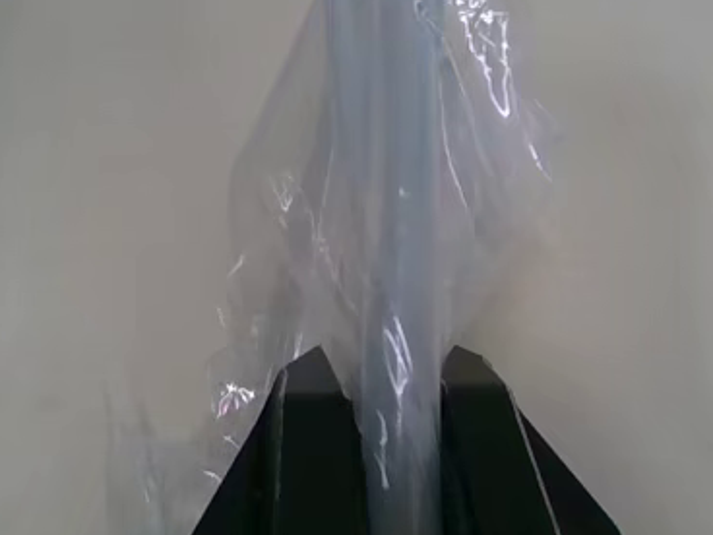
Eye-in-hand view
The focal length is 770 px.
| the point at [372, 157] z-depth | 91 millimetres |
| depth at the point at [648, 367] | 109 millimetres |
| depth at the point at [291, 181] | 118 millimetres |
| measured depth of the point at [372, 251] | 86 millimetres |
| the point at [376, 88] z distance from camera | 95 millimetres |
